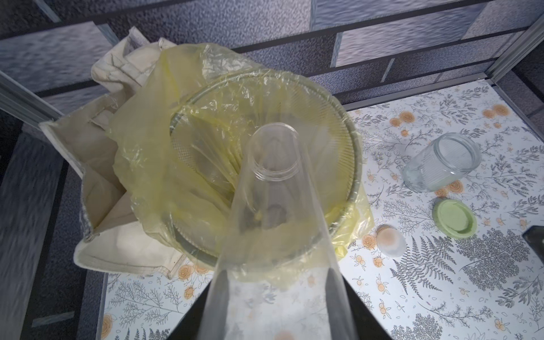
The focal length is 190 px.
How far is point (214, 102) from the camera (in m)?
0.258
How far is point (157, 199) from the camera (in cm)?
16.4
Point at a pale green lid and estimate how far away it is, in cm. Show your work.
Pixel: (456, 222)
Endpoints: (438, 228), (471, 210)
Span in the image = √((471 - 438)² + (228 - 210)²) = 38 px
Physical span ≈ 8.6 cm
Distance = focal length × physical span / span in the image = 190 × 8.6 / 38 = 43.0 cm
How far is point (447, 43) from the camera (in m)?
0.502
